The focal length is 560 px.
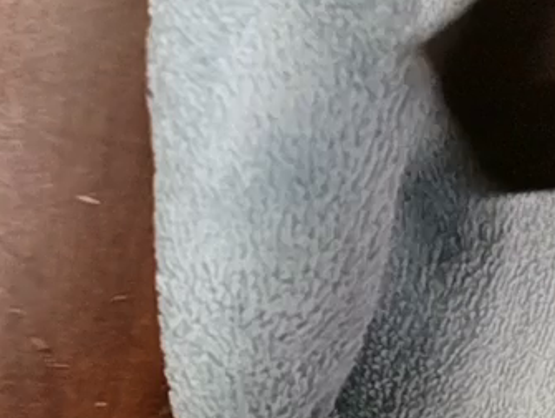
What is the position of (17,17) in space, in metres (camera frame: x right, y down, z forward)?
(-0.045, -0.032, 0.085)

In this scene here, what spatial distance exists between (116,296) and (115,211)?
16 millimetres

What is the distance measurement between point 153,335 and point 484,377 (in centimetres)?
6.8

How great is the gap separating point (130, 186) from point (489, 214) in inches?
2.66

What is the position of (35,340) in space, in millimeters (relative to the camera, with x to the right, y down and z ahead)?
(-44, 25, 96)

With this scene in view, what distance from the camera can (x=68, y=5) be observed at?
8.7 centimetres

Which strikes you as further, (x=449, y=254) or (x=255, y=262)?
(x=449, y=254)

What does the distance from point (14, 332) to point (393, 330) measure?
7.1cm

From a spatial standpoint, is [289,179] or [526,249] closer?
[289,179]

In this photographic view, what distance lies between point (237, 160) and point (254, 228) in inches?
0.40

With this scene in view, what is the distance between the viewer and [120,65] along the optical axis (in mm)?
90

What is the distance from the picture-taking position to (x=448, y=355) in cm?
10.8

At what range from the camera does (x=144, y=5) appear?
8.9 cm

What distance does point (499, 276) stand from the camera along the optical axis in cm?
10.7

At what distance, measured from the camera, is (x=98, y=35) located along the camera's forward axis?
8.9 cm

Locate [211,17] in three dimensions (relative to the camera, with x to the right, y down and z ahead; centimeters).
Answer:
(-0.9, -2.8, 7.8)

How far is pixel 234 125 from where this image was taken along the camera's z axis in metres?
0.081

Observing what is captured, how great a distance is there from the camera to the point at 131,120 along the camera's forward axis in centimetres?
9.2

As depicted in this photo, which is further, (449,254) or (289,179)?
(449,254)

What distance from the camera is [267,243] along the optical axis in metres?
0.082
